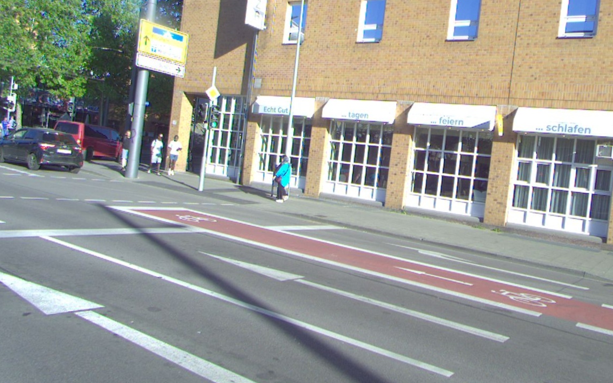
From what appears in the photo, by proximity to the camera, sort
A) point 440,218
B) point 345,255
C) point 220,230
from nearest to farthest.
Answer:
point 345,255
point 220,230
point 440,218

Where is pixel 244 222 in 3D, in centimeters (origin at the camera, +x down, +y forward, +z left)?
(71, 1301, 145)

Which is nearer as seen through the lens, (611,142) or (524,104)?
(611,142)

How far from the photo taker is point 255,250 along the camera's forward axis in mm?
9251

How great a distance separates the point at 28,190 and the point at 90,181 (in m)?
5.31

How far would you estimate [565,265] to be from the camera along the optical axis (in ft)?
37.3

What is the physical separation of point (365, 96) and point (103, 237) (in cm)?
1318

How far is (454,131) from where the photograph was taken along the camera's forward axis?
60.0ft

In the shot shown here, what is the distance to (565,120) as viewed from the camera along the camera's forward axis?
15.1 meters

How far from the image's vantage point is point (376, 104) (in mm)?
19580

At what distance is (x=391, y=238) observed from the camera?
44.7 ft

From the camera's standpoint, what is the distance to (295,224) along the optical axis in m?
14.1

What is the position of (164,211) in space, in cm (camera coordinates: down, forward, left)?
(45, 1333, 336)

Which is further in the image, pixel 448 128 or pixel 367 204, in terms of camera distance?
pixel 367 204

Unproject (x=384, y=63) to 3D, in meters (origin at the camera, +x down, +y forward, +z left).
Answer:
(-4.63, 19.53, -2.97)

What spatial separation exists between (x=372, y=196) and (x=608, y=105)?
8.89m

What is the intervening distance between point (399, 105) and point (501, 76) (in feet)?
12.9

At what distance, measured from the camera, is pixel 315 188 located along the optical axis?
21.5 metres

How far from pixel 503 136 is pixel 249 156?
455 inches

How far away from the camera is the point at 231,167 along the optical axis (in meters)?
29.6

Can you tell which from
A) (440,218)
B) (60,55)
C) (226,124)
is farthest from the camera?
(60,55)

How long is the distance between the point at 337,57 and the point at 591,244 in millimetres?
11647

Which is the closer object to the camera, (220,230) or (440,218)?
(220,230)
